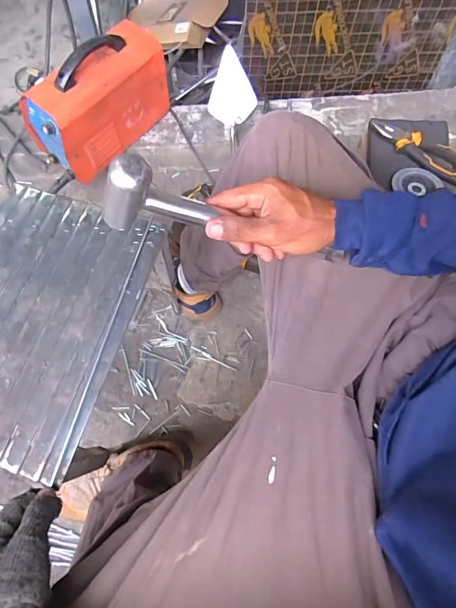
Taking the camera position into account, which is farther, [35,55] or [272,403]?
[35,55]

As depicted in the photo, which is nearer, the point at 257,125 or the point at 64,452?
the point at 64,452

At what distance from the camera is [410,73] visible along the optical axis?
3.392 feet

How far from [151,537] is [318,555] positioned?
0.473 feet

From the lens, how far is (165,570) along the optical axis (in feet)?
1.059

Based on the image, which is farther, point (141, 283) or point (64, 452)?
point (141, 283)

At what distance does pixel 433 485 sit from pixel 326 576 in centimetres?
12.3

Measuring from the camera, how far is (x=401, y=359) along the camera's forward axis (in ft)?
1.336

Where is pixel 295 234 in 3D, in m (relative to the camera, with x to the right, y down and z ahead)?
(0.062, -0.068, 0.346)

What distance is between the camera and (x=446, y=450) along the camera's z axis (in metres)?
0.312

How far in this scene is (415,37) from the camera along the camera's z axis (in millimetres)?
949

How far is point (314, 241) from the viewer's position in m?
0.355

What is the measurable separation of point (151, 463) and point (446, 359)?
1.467 ft

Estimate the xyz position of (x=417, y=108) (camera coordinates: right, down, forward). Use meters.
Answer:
(0.506, -0.536, 0.996)

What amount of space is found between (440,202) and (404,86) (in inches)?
37.77

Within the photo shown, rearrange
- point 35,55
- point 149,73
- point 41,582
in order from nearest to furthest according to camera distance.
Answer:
point 41,582 → point 149,73 → point 35,55

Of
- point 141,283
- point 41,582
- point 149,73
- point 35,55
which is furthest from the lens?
point 35,55

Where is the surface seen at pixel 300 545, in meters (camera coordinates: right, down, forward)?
(0.058, 0.203, 0.339)

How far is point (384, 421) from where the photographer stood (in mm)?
368

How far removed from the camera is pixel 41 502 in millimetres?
361

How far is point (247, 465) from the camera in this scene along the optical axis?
0.368 metres

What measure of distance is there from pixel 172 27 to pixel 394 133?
947 mm

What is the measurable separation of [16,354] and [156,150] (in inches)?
26.11
